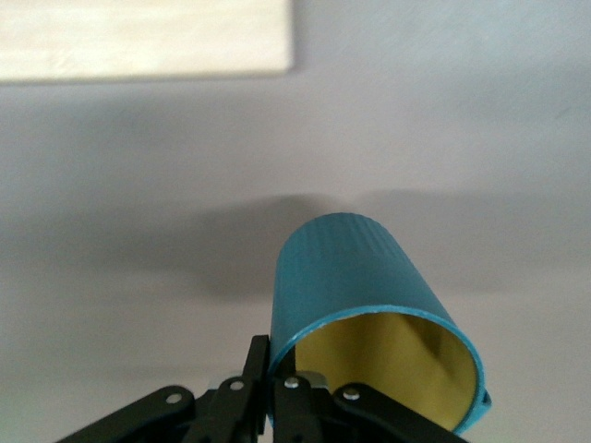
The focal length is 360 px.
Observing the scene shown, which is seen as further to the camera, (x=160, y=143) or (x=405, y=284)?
(x=160, y=143)

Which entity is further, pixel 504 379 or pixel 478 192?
pixel 504 379

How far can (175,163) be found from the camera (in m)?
0.254

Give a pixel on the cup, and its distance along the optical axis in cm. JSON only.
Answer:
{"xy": [369, 308], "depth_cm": 11.6}

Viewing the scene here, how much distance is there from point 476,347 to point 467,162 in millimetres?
169

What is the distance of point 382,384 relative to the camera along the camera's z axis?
178 millimetres

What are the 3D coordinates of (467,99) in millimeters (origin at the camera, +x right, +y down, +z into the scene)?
(111, -81, 232)

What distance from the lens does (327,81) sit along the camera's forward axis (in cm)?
23.0

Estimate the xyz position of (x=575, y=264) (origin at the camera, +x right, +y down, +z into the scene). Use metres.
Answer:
(0.218, 0.033, 0.278)

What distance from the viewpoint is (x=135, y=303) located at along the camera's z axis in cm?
30.3

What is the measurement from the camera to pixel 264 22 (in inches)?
8.10

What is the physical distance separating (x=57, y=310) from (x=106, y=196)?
0.408ft

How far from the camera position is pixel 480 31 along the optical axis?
217 mm

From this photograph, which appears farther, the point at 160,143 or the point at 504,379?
the point at 504,379

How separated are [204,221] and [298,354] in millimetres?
128

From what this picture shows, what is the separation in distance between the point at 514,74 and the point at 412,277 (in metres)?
0.171

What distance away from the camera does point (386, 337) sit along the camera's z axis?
0.199 metres

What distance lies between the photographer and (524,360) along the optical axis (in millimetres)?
317
